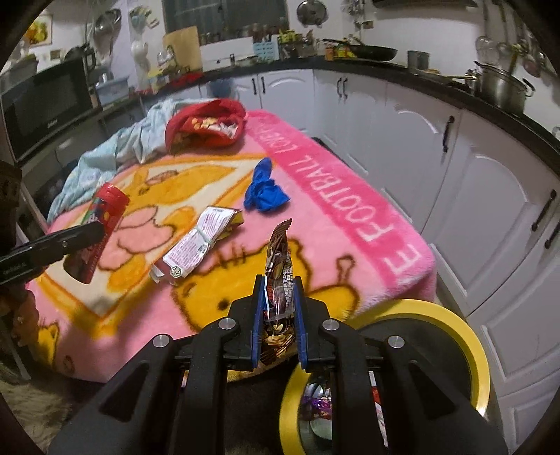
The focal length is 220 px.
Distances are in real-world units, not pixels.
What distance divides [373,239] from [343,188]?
113 mm

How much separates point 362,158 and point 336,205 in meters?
0.944

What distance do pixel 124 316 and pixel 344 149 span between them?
54.29 inches

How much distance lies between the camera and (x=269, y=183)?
30.9 centimetres

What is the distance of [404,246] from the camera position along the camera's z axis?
0.234 meters

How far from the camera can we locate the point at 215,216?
257mm

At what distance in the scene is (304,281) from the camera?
21.7cm

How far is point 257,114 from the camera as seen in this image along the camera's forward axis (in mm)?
706

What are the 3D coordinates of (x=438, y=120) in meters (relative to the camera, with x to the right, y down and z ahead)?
(0.525, -0.358, 0.486)

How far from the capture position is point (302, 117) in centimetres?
148.2

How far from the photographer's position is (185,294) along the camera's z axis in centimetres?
21.5

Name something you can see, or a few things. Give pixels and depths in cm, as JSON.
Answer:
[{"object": "blanket", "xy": [350, 210], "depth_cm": 28.9}, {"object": "light blue cloth", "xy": [105, 158], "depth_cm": 45.9}, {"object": "red snack bag", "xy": [207, 126], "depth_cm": 42.1}, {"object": "brown snack wrapper", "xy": [278, 252], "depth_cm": 12.0}, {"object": "flattened white packet", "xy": [200, 245], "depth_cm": 24.3}]

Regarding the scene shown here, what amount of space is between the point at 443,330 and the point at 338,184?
279 millimetres

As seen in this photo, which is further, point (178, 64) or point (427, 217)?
point (178, 64)

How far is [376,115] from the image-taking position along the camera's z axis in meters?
0.817

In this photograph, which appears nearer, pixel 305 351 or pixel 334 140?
pixel 305 351

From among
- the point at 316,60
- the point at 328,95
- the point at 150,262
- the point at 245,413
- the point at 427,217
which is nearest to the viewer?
the point at 245,413

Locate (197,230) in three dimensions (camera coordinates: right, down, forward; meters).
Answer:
(-0.097, 0.001, 0.247)
